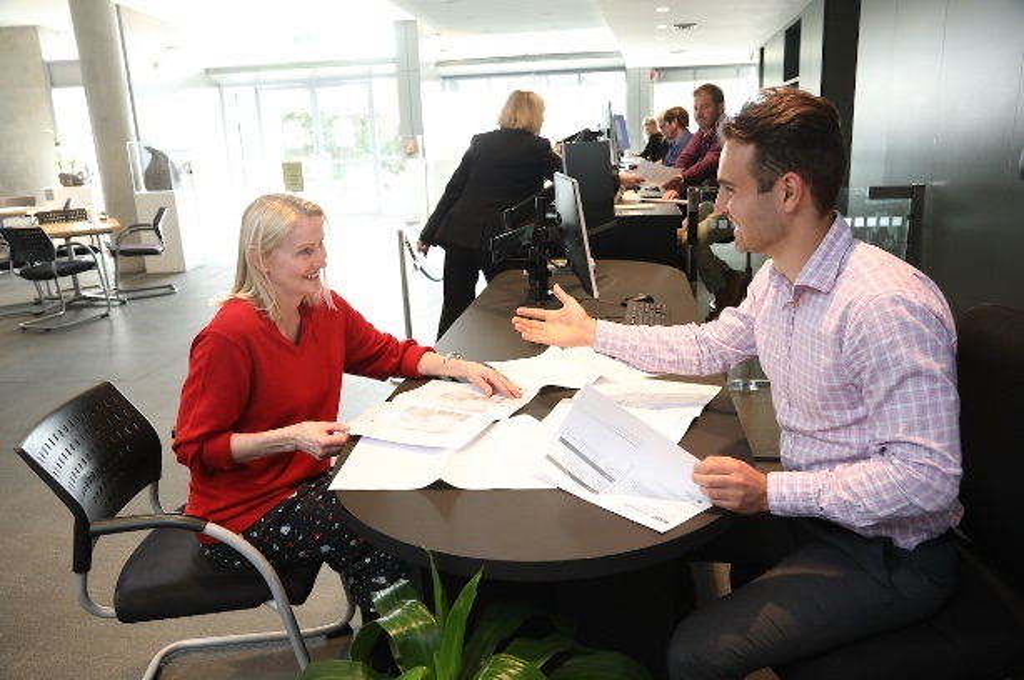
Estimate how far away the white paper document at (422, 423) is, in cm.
159.0
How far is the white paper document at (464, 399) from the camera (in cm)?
176.6
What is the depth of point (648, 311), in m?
2.547
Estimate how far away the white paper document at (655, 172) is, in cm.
599.4
